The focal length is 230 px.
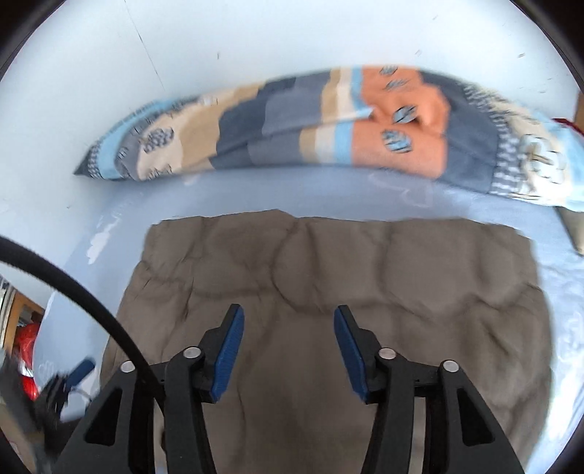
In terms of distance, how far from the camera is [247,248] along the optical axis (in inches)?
7.53

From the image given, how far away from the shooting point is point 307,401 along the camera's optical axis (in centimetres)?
11.8

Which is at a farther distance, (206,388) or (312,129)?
(312,129)

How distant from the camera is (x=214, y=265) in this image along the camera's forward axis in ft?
0.649

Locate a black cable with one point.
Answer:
(91, 303)

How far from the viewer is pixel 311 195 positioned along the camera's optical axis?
39.0cm

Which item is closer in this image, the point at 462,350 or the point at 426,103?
the point at 462,350

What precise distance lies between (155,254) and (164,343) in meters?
0.123

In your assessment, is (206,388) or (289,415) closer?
(206,388)

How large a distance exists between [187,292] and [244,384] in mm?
108

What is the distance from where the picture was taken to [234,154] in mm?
463

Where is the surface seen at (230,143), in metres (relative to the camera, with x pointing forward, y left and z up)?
(0.447, 0.128, 0.241)

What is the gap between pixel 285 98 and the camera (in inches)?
16.08

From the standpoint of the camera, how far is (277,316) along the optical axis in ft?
0.503

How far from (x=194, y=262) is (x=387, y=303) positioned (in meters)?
0.180

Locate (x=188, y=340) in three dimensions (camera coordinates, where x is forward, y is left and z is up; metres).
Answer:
(0.168, 0.085, -0.075)

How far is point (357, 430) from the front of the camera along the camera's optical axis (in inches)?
4.04

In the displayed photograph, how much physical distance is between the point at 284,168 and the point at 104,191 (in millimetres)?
714
